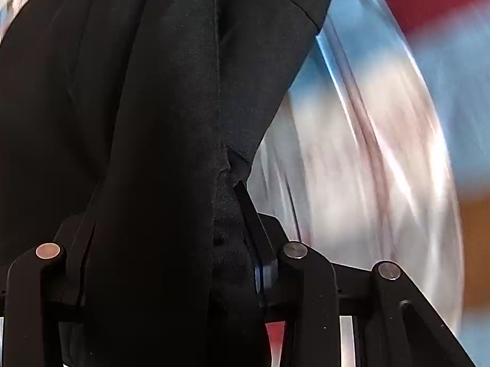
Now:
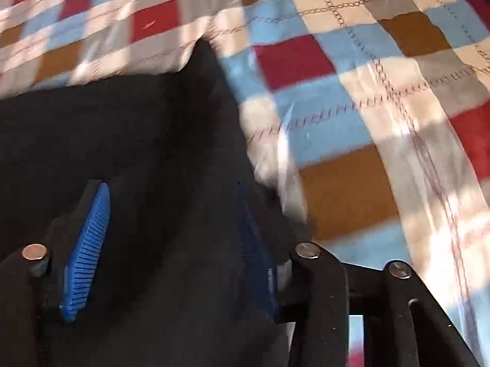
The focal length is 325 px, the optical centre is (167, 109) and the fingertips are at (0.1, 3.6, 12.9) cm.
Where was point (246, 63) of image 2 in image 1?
out of view
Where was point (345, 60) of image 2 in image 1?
out of view
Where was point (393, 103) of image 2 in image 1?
out of view
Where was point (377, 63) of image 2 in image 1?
out of view
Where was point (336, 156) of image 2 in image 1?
out of view
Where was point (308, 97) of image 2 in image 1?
[471, 50]
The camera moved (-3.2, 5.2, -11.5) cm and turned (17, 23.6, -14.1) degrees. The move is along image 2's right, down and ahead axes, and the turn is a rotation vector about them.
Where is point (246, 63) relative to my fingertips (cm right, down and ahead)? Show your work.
Same point in image 1: out of view, so can't triangulate
Estimated depth ≈ 32.1 cm
Right of the camera ≈ 8.1 cm
Down from the camera ≈ -4.7 cm
From the fingertips = (right, down, depth) - fingertips = (8.1, -4.7, 32.1) - (0.1, 3.6, 12.9) = (8.0, -8.3, 19.2) cm
Is that point where the fingertips would close? no
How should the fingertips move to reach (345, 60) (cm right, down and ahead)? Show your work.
Same point in image 1: out of view, so can't triangulate
Estimated depth ≈ 27.9 cm
Right of the camera ≈ 17.3 cm
Down from the camera ≈ -4.8 cm
From the fingertips = (right, down, depth) - fingertips = (17.3, -4.8, 27.9) - (0.1, 3.6, 12.9) = (17.2, -8.4, 15.0) cm
Is that point where the fingertips would close? no
